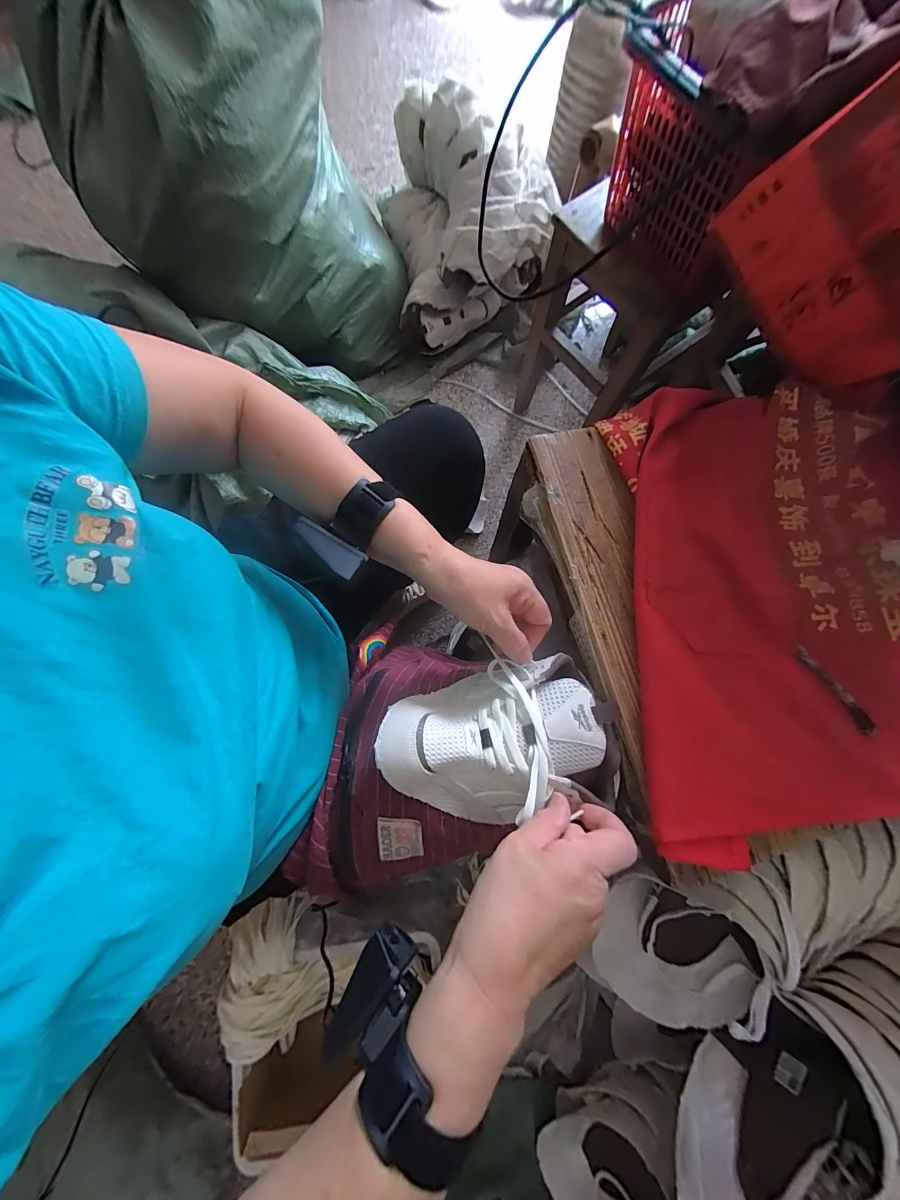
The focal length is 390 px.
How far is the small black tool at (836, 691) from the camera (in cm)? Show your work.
Edge pixels: (798, 646), (873, 734)
Physical size across the line of sight ~ 10.2 cm
Size in pixels = sqrt((873 - 798)**2 + (734 - 646)**2) = 116 px
Depth = focal length * physical size / size in pixels = 390 * 10.2 / 116 = 34.3 cm
